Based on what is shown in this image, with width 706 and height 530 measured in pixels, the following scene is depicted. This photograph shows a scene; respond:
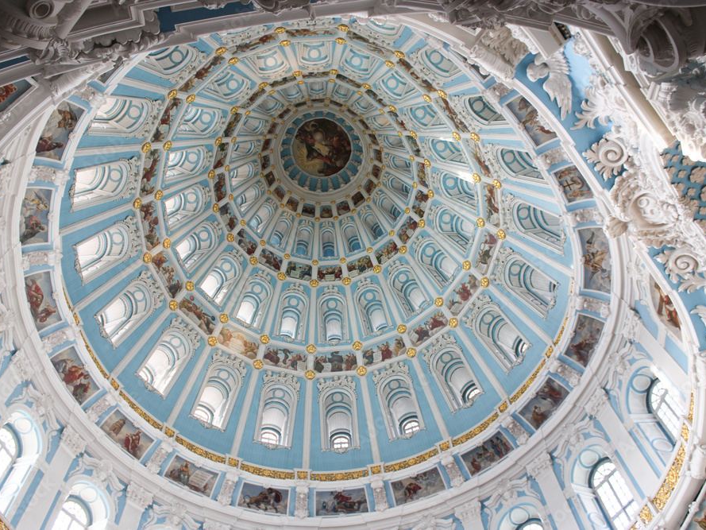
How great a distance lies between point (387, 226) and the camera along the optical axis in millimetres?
32224

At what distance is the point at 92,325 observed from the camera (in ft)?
69.6

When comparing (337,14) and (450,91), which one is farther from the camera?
(450,91)

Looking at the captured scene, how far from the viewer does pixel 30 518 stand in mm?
15494

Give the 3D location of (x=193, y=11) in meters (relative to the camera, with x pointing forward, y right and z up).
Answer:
(8.41, -2.48, 3.94)

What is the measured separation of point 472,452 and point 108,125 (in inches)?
763

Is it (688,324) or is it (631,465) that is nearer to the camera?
(688,324)

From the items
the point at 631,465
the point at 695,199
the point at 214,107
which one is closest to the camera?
the point at 695,199

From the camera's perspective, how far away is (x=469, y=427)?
23315 millimetres

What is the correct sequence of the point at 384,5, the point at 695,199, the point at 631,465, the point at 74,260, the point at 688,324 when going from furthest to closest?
the point at 74,260, the point at 631,465, the point at 688,324, the point at 695,199, the point at 384,5

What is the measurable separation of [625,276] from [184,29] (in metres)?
14.4

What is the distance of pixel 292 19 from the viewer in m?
8.63

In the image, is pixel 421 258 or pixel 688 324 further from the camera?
pixel 421 258

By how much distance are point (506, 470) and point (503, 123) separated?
12813 millimetres

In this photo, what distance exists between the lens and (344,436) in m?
25.6

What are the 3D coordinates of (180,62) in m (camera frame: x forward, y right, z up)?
(20.98, -6.69, 7.86)

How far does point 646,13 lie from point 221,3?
18.6 feet

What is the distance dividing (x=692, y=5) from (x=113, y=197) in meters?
21.3

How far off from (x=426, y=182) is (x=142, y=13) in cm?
2322

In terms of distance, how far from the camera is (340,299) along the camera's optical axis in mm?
31163

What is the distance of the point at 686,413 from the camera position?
566 inches

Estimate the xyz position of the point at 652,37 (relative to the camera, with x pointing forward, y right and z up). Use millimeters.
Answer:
(7337, 3965, 3010)

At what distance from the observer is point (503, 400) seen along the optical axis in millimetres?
22913
